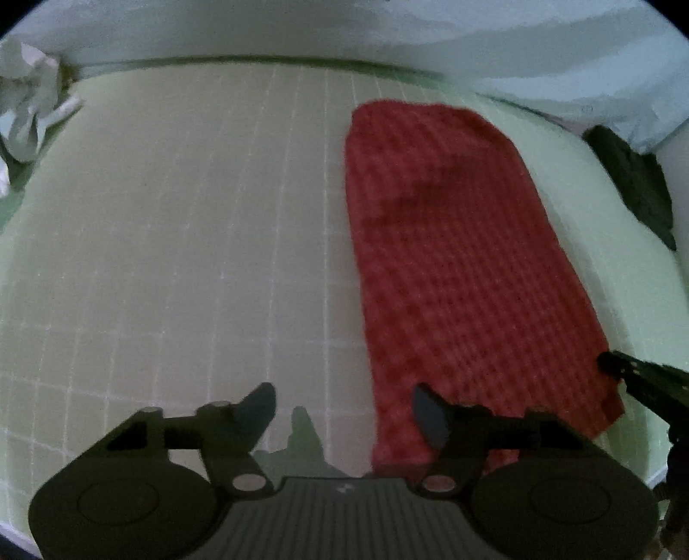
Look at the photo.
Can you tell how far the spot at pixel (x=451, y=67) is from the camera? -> Looks like 39.8 centimetres.
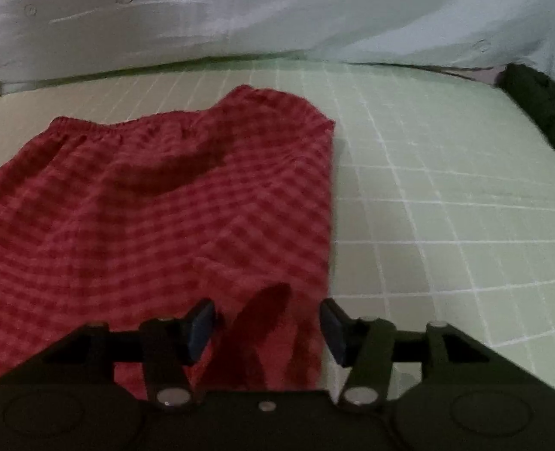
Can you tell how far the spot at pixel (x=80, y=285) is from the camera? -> Looks like 19.7 centimetres.
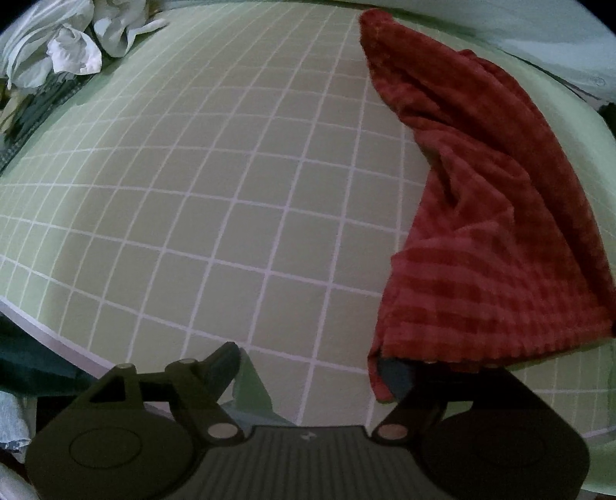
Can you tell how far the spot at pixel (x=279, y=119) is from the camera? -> Looks like 22.0 centimetres.
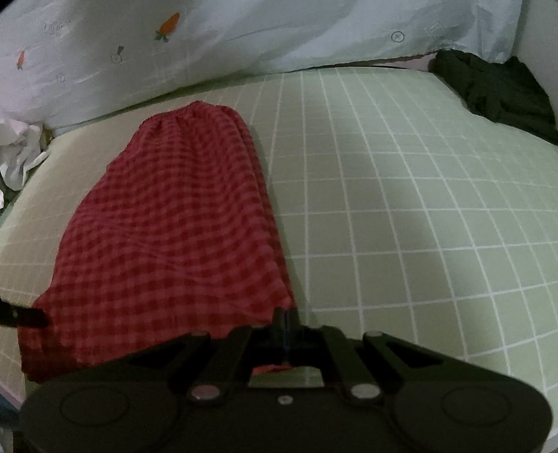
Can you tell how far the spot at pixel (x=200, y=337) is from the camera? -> Looks like 8.1 centimetres.
